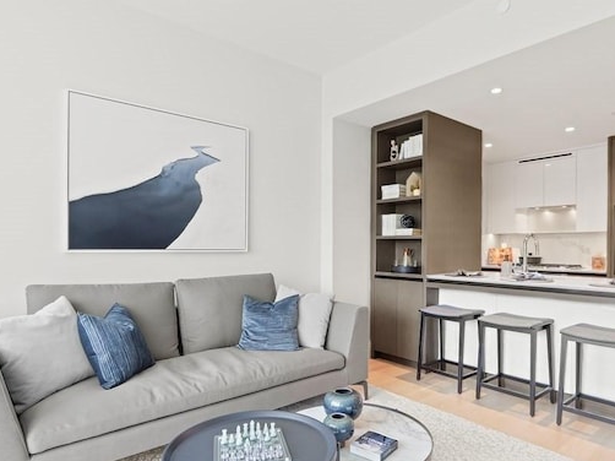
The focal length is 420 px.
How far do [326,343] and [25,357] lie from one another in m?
1.76

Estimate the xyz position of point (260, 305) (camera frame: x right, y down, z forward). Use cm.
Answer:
(-33, 54, 300)

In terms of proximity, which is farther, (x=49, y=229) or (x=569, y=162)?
(x=569, y=162)

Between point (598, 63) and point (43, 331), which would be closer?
point (43, 331)

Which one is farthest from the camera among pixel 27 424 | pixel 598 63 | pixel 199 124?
pixel 199 124

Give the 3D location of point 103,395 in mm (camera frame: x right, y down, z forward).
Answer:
(-954, 778, 2005)

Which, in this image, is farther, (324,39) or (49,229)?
(324,39)

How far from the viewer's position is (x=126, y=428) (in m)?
2.00

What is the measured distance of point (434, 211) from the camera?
3.81m

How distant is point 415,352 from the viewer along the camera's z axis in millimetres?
3778

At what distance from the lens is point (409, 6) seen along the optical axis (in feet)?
9.48

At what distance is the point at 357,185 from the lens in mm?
4165

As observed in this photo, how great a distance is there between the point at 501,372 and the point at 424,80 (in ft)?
7.84

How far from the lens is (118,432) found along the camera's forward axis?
197cm

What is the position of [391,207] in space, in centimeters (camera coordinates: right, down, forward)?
(90, -24, 439)

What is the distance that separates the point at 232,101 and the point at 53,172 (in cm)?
142

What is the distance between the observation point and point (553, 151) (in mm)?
5277

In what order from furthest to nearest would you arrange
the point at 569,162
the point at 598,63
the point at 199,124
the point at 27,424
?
the point at 569,162
the point at 199,124
the point at 598,63
the point at 27,424

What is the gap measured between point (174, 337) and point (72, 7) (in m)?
2.21

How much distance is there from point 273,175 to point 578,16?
2.44 meters

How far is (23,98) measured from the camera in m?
2.65

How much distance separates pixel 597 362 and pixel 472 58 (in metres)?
2.27

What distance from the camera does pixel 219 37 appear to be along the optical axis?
3.41 m
